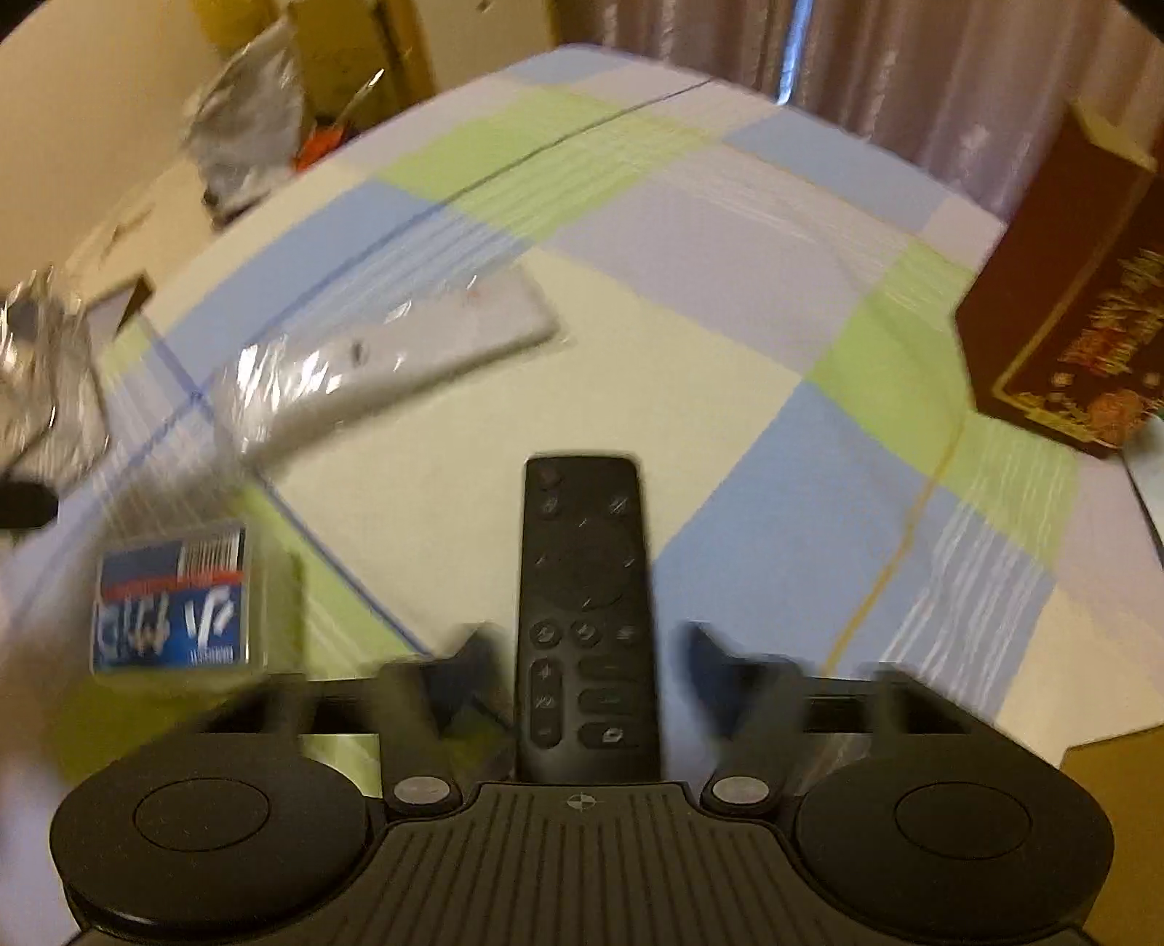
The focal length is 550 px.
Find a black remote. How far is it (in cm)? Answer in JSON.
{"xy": [588, 698], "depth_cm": 12.7}
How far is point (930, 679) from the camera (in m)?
0.147
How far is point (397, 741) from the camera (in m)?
0.069
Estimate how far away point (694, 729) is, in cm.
14.3
